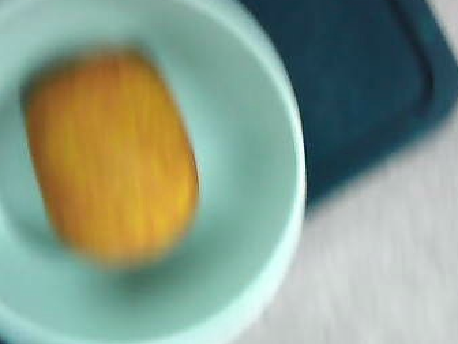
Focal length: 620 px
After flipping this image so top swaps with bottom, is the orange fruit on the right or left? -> Left.
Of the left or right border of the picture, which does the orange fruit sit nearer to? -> Left.
